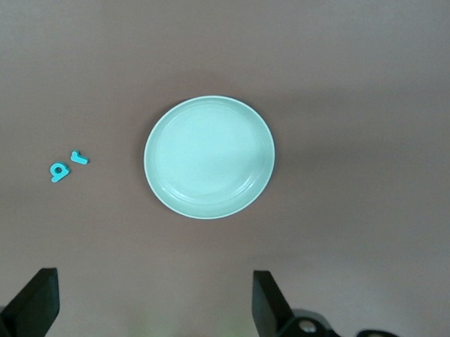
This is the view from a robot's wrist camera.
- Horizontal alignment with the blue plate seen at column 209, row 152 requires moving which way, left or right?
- Easy: right.
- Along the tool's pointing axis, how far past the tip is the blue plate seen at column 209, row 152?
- Still 35.9 centimeters.
